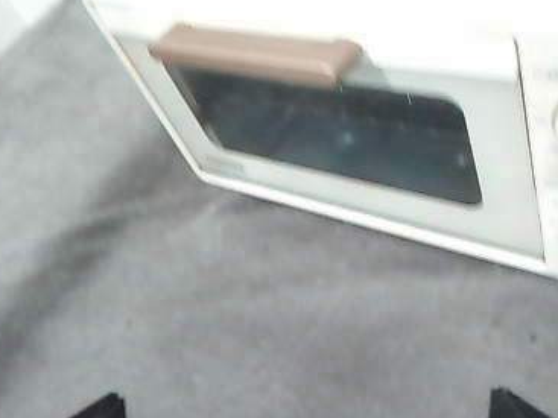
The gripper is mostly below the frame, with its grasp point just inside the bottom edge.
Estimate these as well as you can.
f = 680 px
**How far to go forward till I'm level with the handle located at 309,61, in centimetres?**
25.3 cm

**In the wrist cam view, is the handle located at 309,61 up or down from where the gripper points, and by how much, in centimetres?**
up by 3.5 cm

